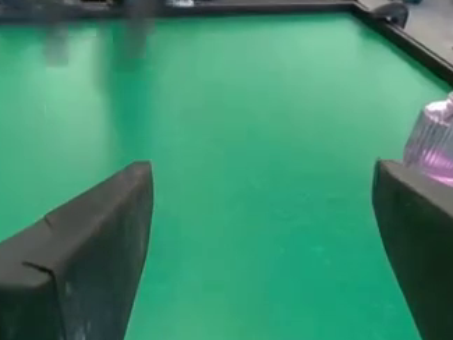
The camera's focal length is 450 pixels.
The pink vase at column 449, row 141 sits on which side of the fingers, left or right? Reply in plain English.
right
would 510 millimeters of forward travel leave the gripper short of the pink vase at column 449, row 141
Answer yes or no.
no
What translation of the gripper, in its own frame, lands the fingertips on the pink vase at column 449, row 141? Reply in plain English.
Shift 184 millimeters right, 109 millimeters down and 256 millimeters forward.
